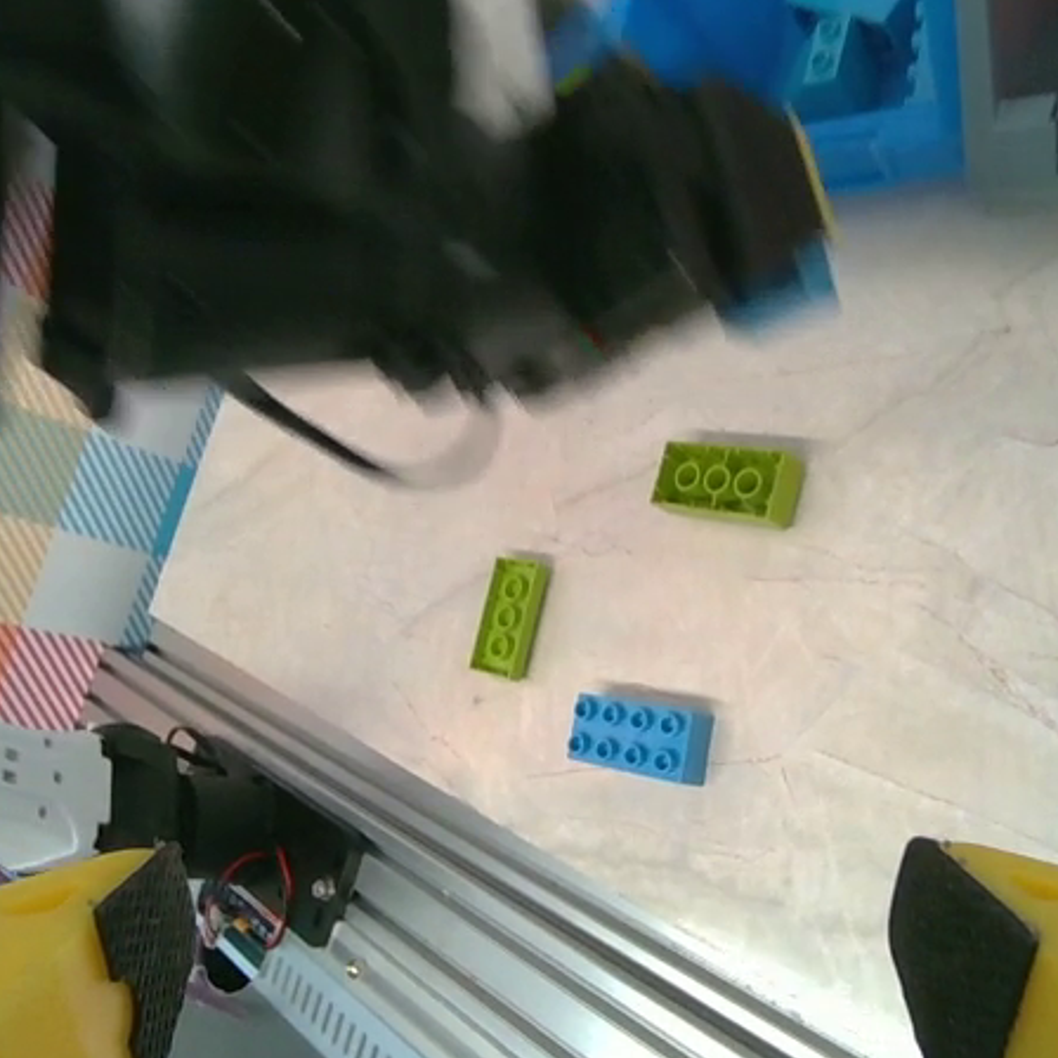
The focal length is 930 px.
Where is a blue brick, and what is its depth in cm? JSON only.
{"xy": [627, 735], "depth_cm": 41.9}
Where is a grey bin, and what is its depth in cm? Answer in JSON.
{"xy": [1047, 138], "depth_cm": 32.1}
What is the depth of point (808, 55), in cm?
42.7
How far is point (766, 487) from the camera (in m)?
0.403
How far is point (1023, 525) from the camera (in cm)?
34.8
